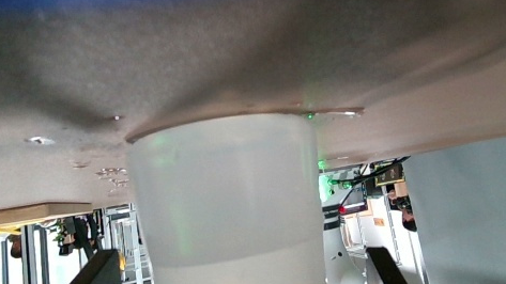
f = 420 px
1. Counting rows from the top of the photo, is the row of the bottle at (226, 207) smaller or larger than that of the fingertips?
smaller
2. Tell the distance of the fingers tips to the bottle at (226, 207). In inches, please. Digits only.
2.0
